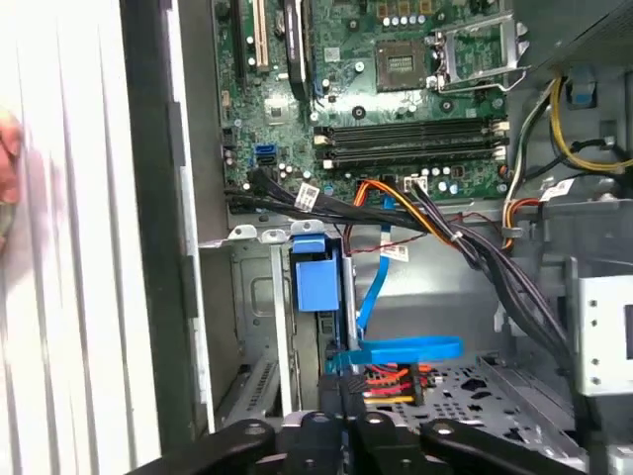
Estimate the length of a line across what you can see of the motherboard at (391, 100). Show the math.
Physical size ≈ 24.7 cm
Opposite edges: (221, 100), (504, 100)
Size in pixels = 504 - 221 = 283 px
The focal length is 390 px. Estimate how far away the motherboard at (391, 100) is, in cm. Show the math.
Depth = focal length × physical size / size in pixels = 390 × 24.7 / 283 = 34.0 cm
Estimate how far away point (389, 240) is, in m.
0.30
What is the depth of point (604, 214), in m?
0.23
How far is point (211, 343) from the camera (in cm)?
27.7
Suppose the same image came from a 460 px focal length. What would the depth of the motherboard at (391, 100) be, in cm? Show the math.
Depth = focal length × physical size / size in pixels = 460 × 24.7 / 283 = 40.1 cm
